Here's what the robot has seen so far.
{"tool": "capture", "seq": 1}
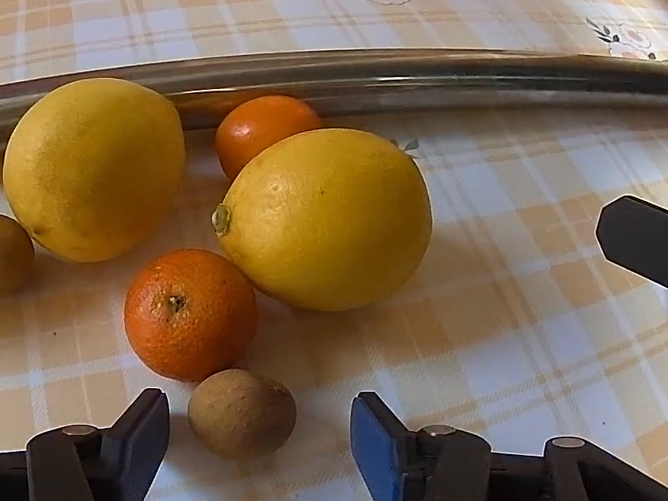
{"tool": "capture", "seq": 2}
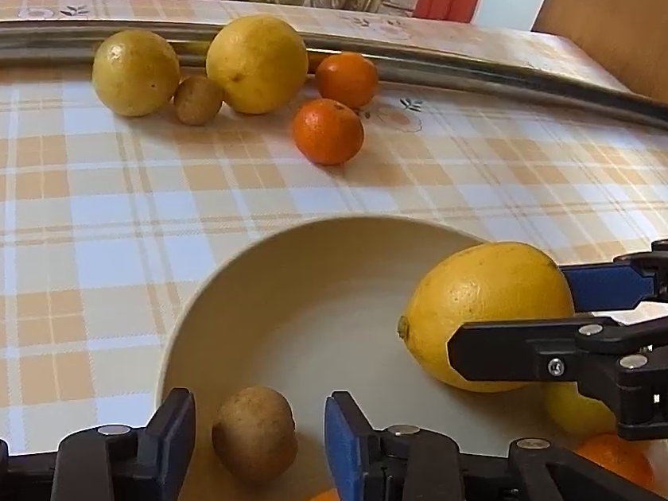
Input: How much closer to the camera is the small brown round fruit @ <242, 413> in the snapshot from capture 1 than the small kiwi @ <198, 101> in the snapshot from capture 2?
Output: 15.3 cm
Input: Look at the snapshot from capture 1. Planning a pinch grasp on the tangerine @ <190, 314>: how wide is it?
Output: 3.8 cm
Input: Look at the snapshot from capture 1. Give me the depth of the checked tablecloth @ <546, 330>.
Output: 19.7 cm
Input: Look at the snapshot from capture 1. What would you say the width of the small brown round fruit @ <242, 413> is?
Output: 2.8 cm
